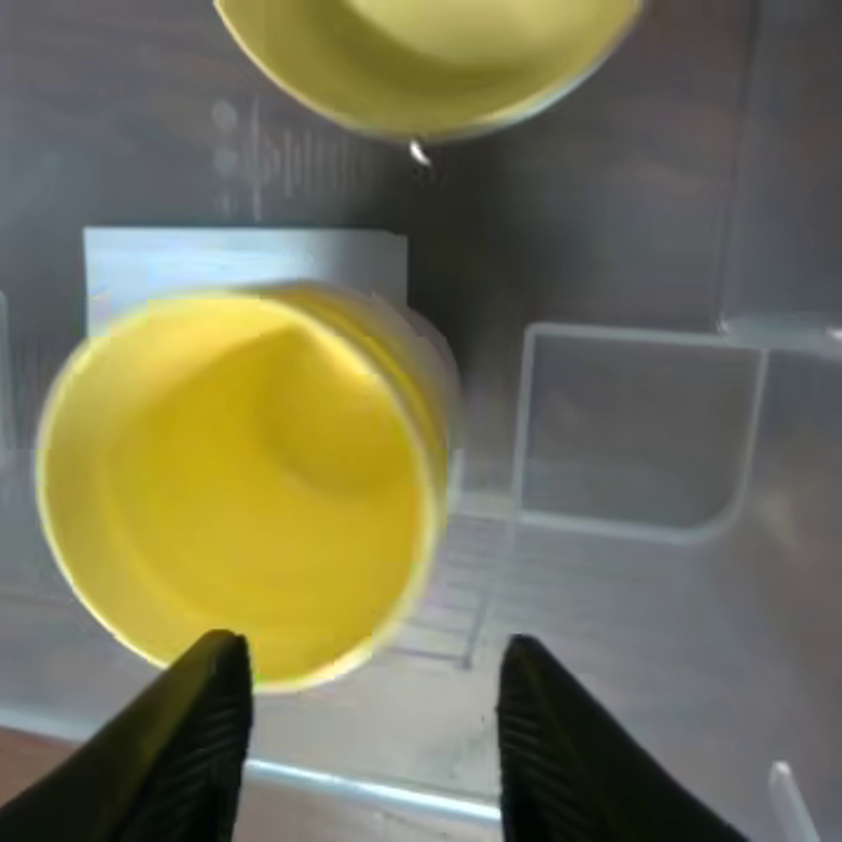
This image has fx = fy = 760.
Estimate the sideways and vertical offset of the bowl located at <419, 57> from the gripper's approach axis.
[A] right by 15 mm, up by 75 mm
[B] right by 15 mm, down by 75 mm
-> A
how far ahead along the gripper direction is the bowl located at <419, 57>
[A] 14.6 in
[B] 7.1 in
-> B
